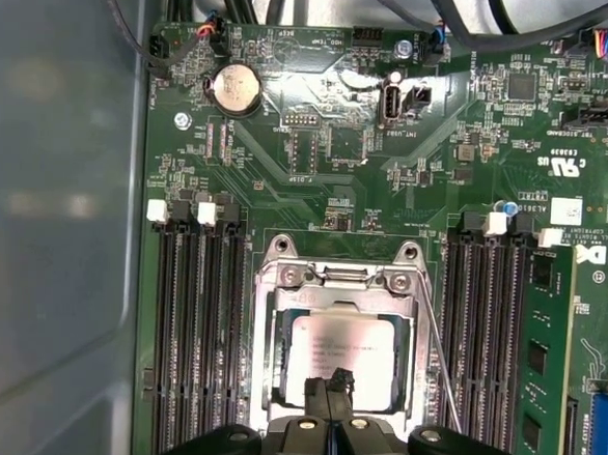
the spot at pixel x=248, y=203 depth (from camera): 7.1 in.
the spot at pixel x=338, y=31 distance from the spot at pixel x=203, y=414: 7.1 in.
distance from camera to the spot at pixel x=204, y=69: 7.1 in.
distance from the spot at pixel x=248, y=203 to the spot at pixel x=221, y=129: 1.4 in.
